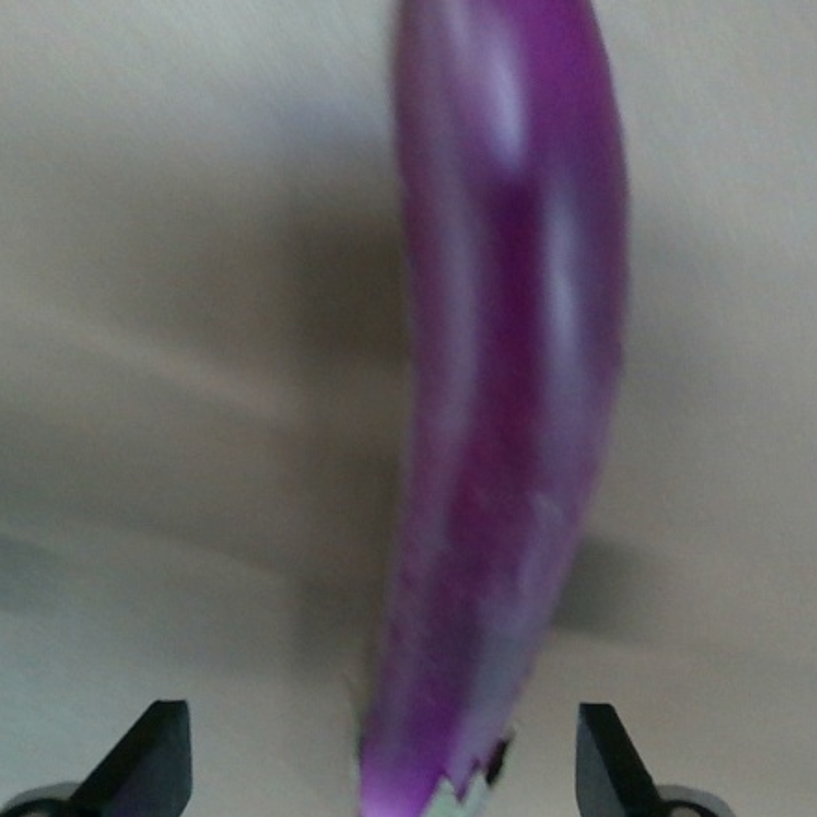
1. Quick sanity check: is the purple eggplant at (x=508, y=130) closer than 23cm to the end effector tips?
yes
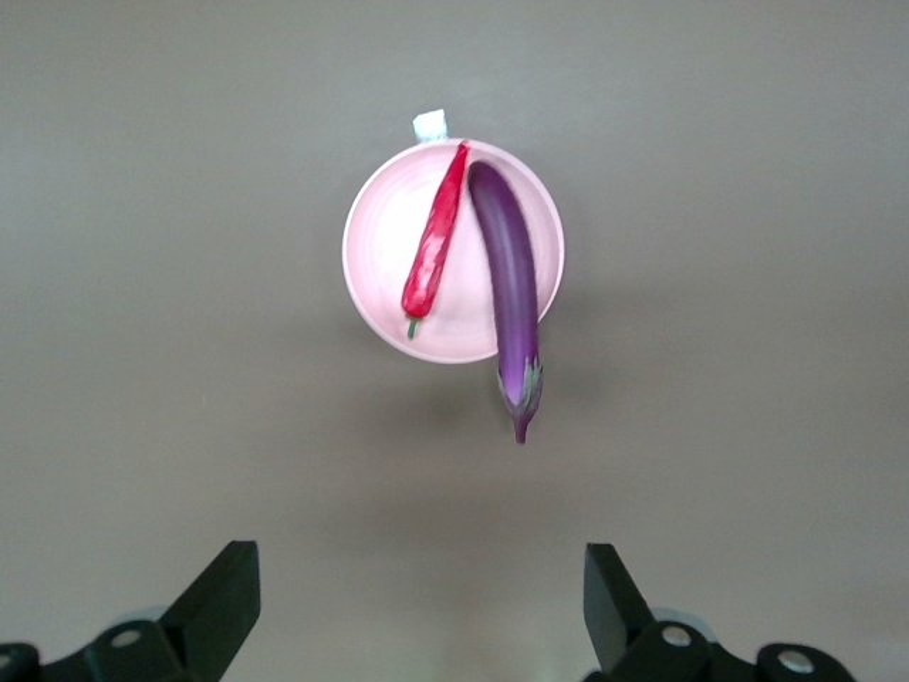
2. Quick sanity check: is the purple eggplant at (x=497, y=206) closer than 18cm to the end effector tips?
no
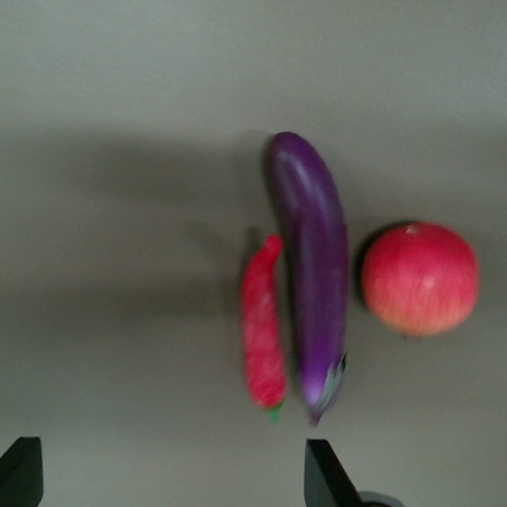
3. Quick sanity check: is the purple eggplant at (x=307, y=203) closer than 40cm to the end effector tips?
yes
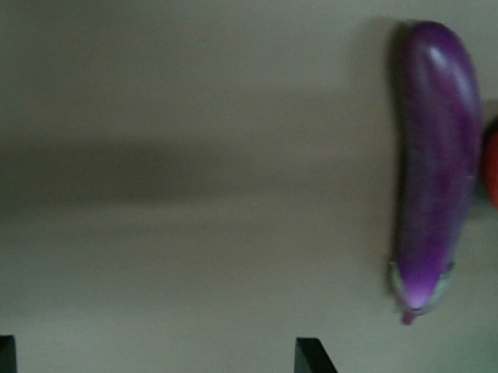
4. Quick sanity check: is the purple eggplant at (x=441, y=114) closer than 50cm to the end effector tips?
yes
